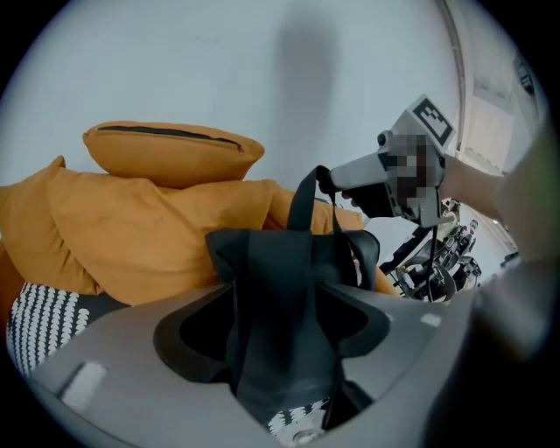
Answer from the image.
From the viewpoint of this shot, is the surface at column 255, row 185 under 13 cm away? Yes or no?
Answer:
no
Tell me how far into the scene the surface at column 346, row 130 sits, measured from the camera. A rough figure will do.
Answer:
around 42 cm
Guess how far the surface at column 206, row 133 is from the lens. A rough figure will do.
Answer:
around 20 cm
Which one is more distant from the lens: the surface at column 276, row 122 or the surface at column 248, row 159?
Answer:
the surface at column 276, row 122
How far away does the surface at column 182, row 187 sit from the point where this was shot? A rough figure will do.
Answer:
around 23 cm
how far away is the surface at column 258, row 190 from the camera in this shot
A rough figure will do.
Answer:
around 25 cm
